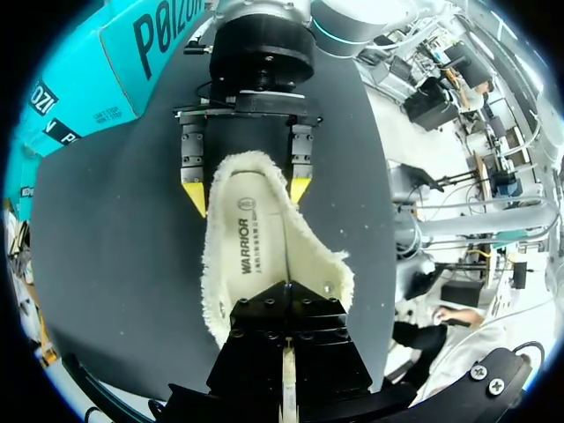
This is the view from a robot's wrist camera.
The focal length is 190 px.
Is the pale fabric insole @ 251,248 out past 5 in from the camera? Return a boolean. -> true
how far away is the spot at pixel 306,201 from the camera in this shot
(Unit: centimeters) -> 21.8 cm
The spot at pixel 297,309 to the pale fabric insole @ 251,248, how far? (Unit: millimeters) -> 101 mm
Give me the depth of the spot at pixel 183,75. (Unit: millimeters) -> 182 mm
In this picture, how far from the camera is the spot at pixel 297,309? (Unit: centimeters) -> 7.8 cm
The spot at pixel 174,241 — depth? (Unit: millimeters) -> 166 mm
